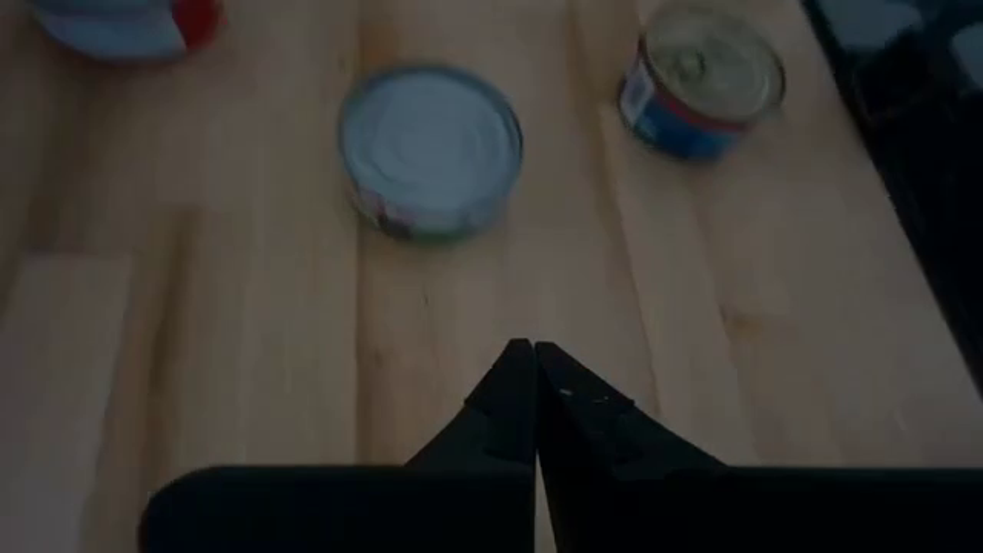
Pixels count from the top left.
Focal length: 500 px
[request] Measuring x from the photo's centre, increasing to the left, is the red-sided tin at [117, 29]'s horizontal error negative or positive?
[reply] Positive.
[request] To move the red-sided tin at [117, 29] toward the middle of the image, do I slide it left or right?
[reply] Right.
